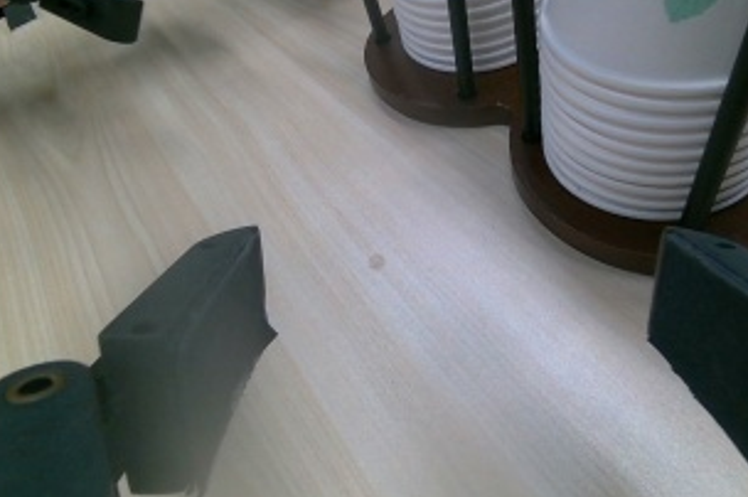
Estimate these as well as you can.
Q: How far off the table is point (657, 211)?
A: approximately 0.7 in
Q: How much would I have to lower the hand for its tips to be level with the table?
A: approximately 2.4 in
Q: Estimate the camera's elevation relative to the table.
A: approximately 6.0 in
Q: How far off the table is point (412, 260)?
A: approximately 0.0 in
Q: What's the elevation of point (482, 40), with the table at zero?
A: approximately 1.1 in
